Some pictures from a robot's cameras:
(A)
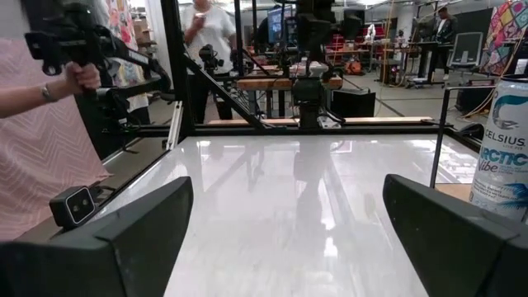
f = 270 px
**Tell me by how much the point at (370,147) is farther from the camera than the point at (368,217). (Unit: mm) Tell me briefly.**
282 mm more distance.

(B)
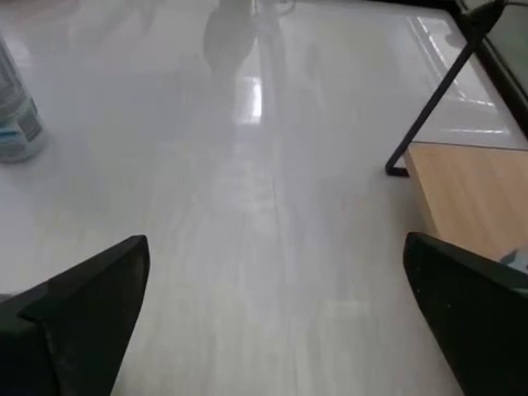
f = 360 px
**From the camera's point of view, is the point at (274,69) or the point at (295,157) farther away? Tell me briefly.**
I think the point at (274,69).

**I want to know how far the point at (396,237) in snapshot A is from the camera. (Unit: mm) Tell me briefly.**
The depth is 373 mm.

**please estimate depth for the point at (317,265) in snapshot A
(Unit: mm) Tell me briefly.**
About 330 mm from the camera.

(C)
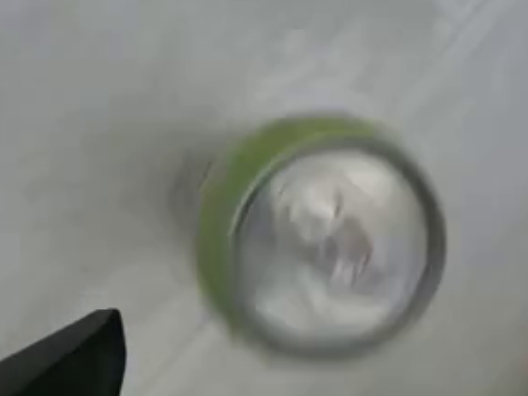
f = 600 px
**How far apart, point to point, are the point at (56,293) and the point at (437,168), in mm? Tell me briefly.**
That's roughly 176 mm.

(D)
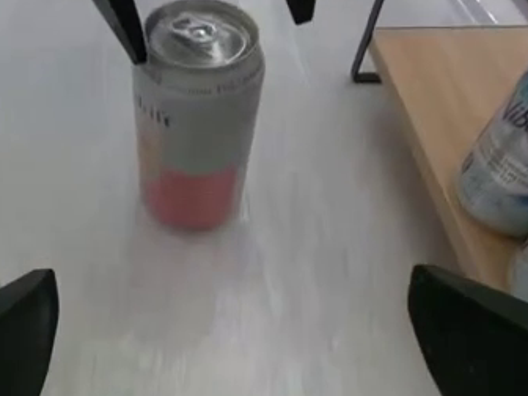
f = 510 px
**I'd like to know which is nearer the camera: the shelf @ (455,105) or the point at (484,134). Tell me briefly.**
Should be the point at (484,134).

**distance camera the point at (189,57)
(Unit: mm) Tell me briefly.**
Roughly 231 mm from the viewpoint.

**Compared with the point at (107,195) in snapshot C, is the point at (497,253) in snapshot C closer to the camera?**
no

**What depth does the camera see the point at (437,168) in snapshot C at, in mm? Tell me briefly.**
Close to 276 mm.

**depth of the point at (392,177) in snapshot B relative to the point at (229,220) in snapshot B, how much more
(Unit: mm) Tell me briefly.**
Close to 63 mm.

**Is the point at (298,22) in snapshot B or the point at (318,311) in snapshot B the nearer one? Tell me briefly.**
The point at (318,311) in snapshot B is closest.

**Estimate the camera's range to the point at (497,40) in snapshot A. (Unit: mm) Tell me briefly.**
3339 mm from the camera.

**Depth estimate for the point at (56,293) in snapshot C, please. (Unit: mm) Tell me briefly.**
About 244 mm from the camera.

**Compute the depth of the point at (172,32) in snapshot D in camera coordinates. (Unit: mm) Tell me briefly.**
Its depth is about 238 mm.

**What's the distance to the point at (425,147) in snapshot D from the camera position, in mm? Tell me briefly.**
329 mm.

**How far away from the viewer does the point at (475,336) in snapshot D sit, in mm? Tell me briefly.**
Roughly 92 mm from the viewpoint.

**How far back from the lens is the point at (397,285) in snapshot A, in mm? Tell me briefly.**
294 mm or so.

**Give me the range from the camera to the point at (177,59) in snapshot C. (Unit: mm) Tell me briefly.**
Around 248 mm.

